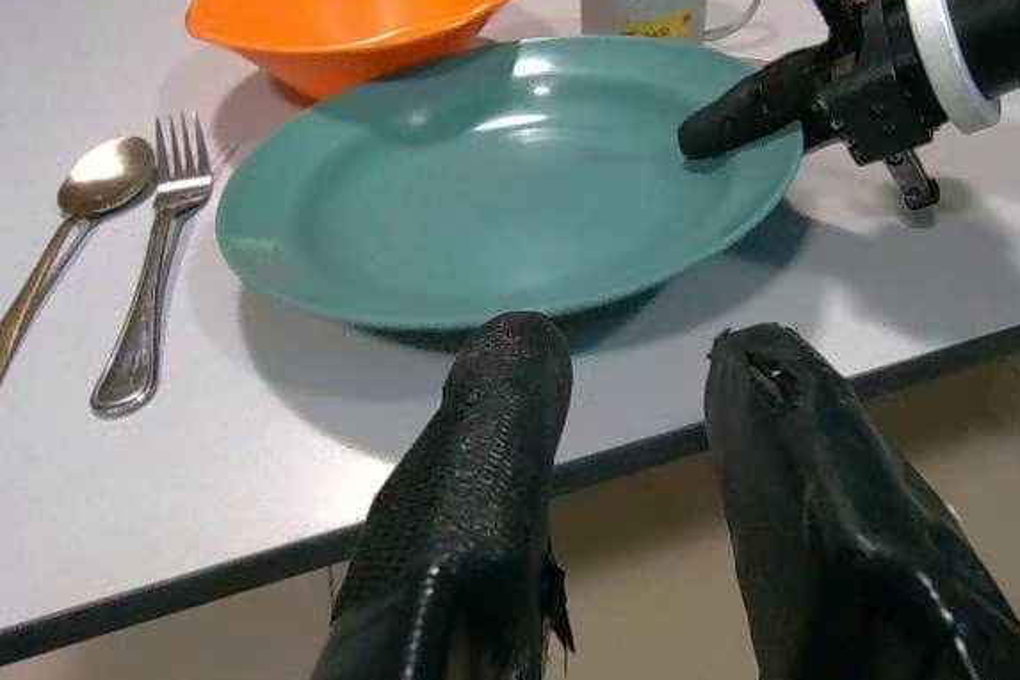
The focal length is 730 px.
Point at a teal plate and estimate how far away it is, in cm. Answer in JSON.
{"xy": [469, 187], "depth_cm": 32.9}
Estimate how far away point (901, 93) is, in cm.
24.2
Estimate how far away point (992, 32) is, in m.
0.23
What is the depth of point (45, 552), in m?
0.20
